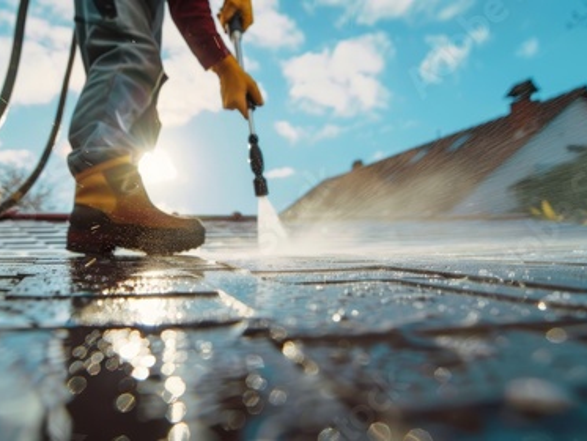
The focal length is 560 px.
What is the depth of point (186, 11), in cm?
134.3
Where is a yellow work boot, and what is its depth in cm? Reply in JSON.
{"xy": [125, 214], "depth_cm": 107.2}
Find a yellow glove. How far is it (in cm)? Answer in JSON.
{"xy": [236, 85], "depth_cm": 143.8}
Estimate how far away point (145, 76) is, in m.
1.133
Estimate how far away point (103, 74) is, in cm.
109.4
